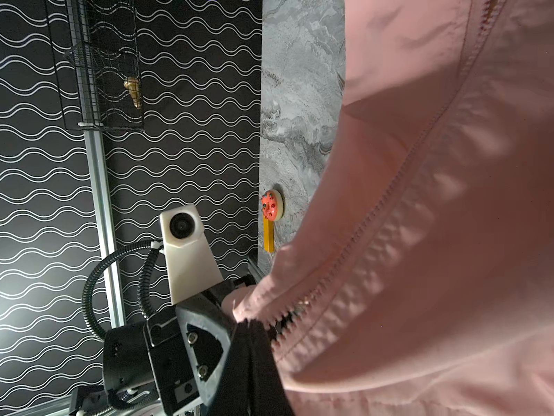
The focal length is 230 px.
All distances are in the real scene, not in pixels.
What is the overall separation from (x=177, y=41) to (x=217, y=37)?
0.10 meters

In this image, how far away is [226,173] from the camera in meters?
0.65

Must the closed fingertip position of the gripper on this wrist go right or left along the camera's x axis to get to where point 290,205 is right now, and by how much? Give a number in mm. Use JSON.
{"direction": "right", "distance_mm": 38}

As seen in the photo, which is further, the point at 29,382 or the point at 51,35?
the point at 29,382

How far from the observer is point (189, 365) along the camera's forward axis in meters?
0.16

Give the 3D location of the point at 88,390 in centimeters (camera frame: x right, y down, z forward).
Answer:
(-34.7, 31.4, 39.3)

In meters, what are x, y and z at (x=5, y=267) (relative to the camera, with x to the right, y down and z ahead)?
(-0.599, 0.125, 0.444)

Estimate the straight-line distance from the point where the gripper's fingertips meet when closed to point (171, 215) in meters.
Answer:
0.14

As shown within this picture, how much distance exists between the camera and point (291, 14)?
43.5 centimetres

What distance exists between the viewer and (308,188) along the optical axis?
44.1 cm

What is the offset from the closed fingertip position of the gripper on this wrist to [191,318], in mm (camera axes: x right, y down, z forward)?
(-45, 20, 55)

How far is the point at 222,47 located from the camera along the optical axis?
22.51 inches

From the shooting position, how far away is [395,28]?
0.703ft

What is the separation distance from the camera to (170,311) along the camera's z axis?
0.17 meters

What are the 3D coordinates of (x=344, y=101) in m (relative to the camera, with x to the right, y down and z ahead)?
(0.073, -0.112, 0.268)

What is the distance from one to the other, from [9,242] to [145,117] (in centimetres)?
39.1

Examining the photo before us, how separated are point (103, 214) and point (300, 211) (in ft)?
1.47

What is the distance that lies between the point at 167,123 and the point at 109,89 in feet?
0.44

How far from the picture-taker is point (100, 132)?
1.547 feet

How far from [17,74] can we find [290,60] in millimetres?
542

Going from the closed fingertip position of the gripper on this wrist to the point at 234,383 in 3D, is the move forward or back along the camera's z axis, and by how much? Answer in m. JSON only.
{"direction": "back", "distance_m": 0.031}

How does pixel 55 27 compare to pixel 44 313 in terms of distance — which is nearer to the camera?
pixel 55 27

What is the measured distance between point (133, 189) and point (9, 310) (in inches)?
14.69

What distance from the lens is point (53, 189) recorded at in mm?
458

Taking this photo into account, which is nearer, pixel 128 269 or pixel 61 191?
pixel 61 191
